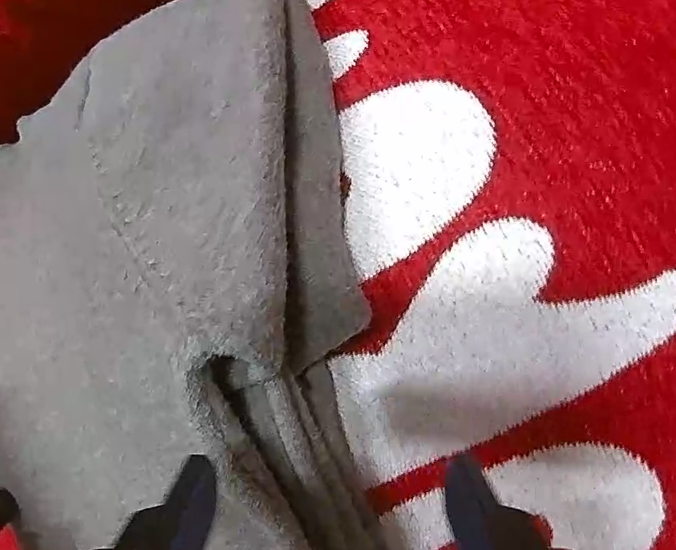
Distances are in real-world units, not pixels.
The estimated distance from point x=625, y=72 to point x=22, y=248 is 11.3 inches.
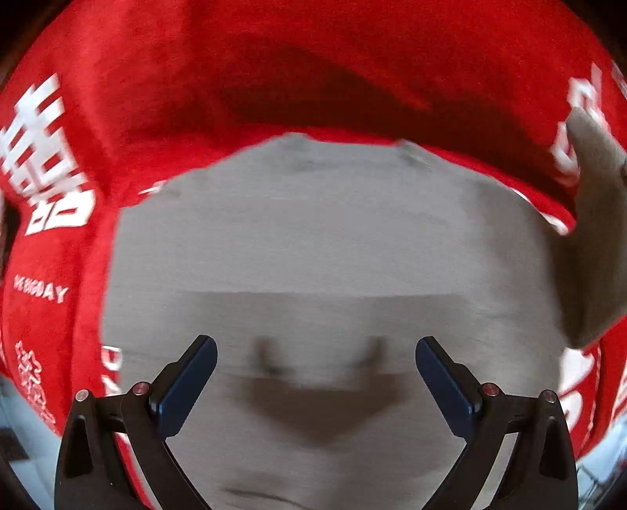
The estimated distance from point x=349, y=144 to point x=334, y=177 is 2.1 inches.
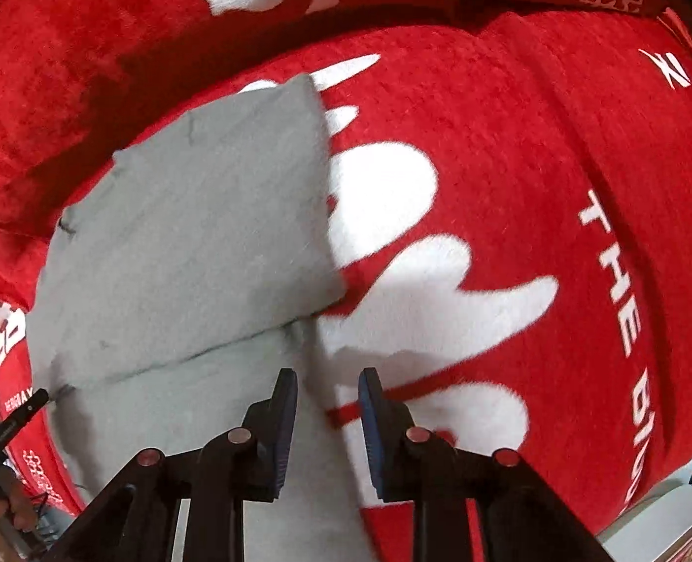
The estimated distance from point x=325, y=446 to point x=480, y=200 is 6.2 inches.
